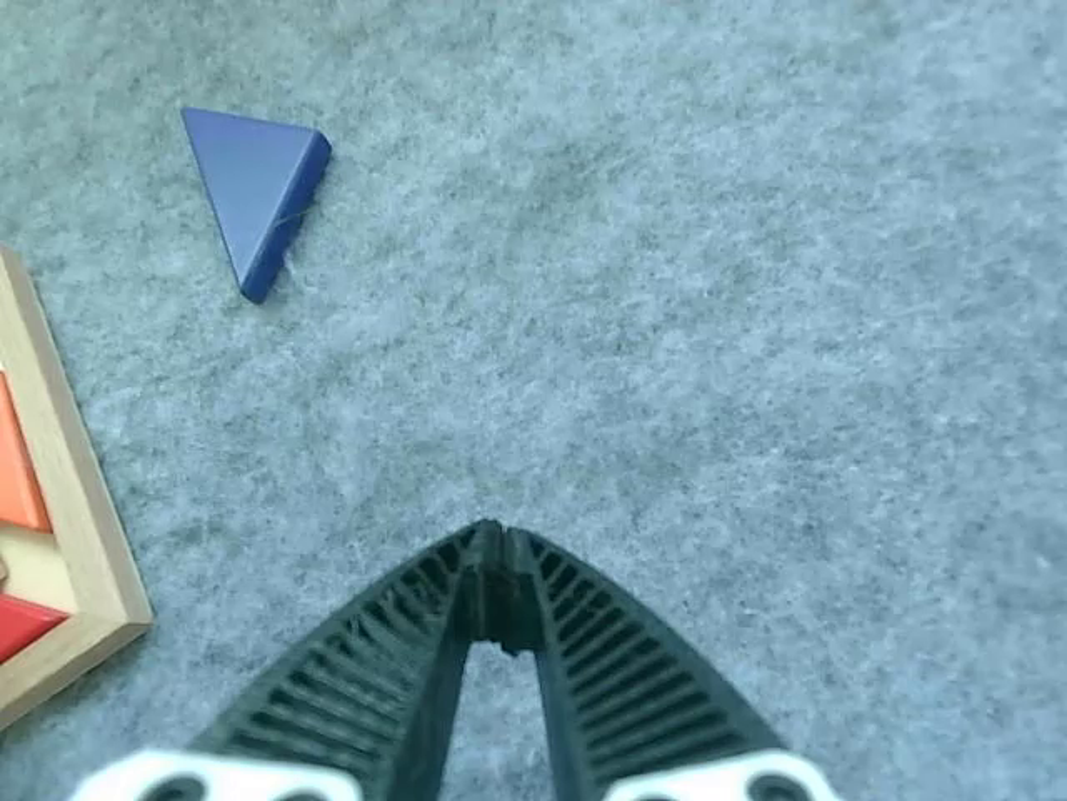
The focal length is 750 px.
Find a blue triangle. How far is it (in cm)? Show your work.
Location: (260, 167)
Edges: (214, 208), (324, 170)
Size in the image = √((324 - 214)² + (208 - 170)²) = 116 px
Actual size ≈ 2.9 cm
Distance from the camera = focal length × actual size / size in the image = 750 × 2.9 / 116 = 18.8 cm
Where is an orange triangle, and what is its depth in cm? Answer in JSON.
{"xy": [20, 493], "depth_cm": 17.8}
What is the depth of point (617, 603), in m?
0.105
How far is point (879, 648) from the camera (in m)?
0.135
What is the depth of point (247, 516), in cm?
17.2
